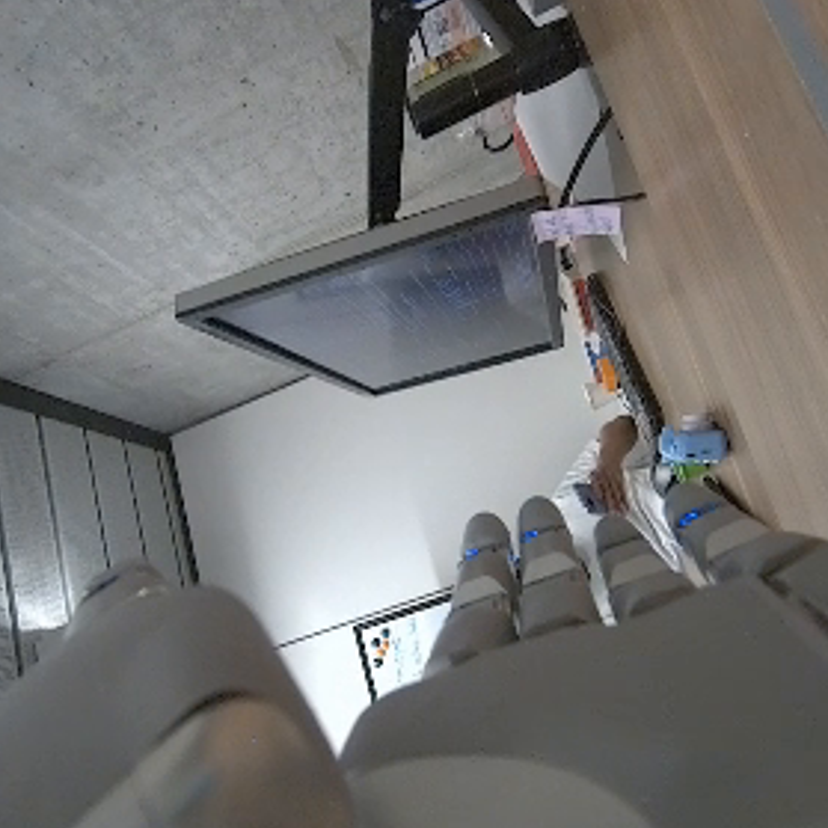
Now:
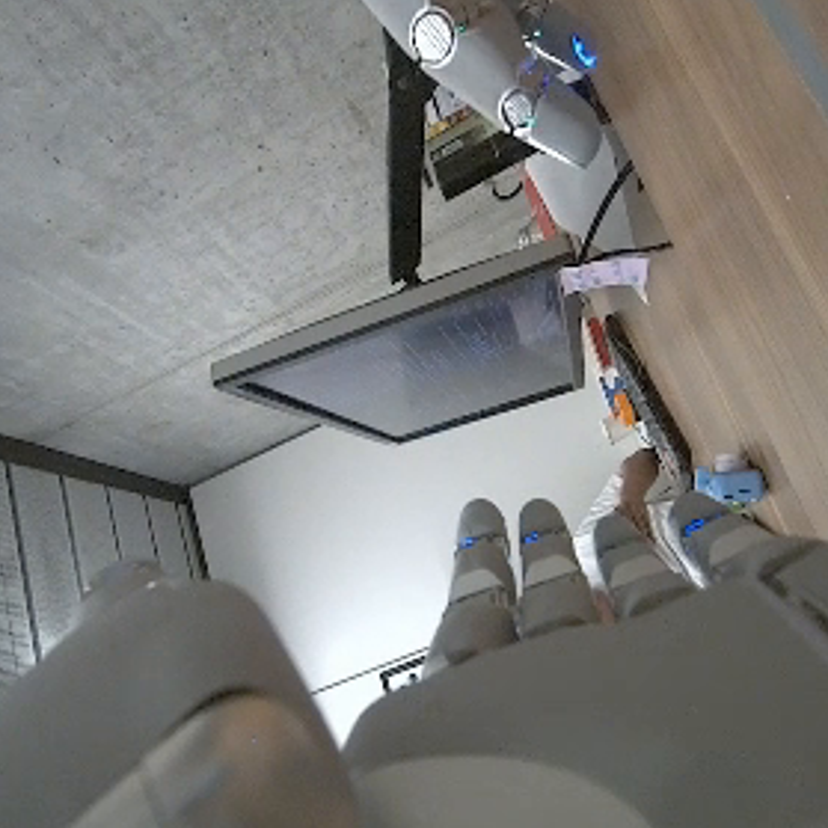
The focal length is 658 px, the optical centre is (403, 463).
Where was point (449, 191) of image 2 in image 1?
[427, 128]
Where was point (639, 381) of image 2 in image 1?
[617, 340]
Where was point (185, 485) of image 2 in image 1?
[165, 432]
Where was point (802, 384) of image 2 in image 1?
[757, 334]
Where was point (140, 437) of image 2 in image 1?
[120, 381]
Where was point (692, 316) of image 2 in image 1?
[664, 270]
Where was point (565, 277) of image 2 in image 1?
[538, 222]
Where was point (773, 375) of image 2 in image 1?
[731, 327]
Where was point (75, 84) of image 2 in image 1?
[49, 1]
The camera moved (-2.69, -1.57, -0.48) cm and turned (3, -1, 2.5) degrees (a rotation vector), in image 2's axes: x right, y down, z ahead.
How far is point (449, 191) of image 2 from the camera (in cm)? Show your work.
Match in image 1: (427, 128)
Lens distortion: small, but non-square pixels can throw off triangulation
Estimated depth: about 69.9 cm
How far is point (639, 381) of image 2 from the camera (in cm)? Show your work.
Match in image 1: (617, 340)
Lens distortion: small, but non-square pixels can throw off triangulation
Estimated depth: about 105.2 cm
